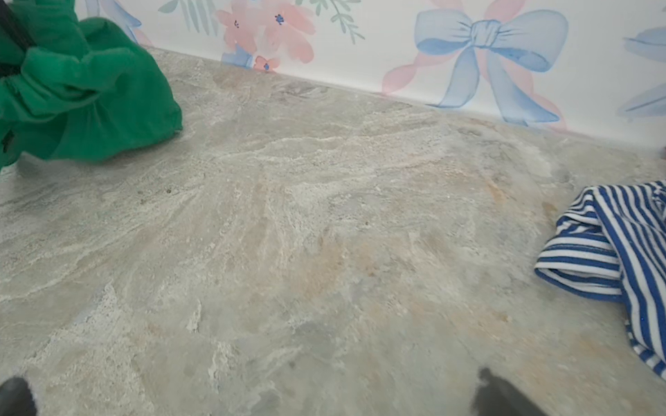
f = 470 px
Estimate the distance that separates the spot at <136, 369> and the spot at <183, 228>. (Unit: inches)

about 4.8 inches

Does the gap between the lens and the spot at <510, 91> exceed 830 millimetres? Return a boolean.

false

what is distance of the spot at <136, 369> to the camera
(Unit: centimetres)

about 32.6 centimetres

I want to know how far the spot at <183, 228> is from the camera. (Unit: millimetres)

about 409 millimetres

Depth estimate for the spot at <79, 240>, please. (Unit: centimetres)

about 39.7 centimetres

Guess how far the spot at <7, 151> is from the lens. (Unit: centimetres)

about 36.7 centimetres

